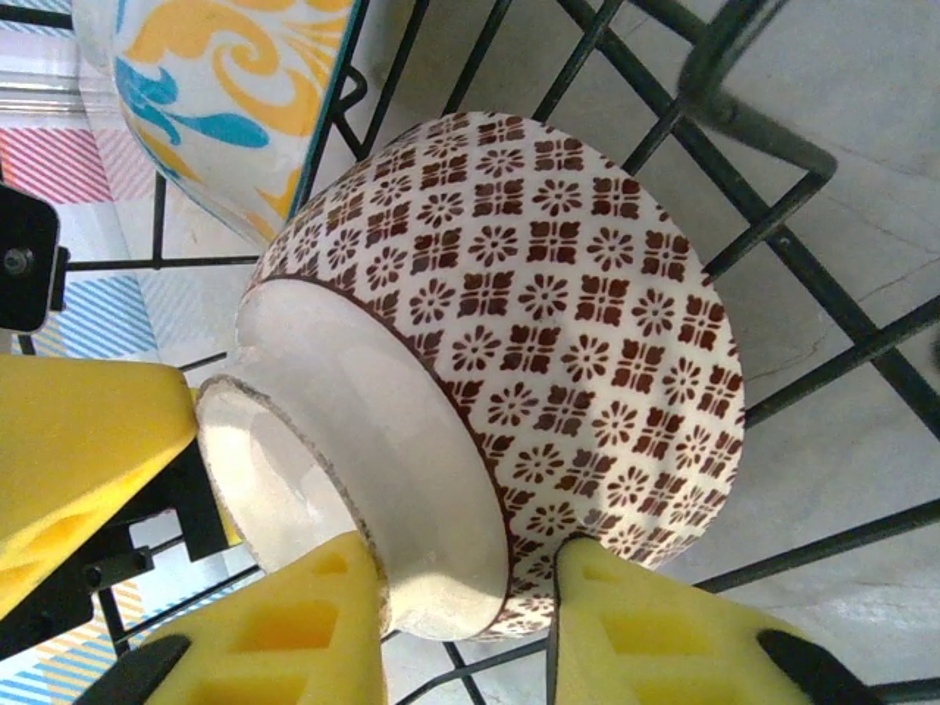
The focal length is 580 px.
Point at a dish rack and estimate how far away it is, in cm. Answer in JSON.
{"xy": [720, 43], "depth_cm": 4.1}
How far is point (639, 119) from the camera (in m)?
0.135
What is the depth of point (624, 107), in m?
0.137
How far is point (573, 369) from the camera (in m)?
0.081
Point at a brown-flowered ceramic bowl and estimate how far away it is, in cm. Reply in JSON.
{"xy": [485, 370], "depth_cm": 7.9}
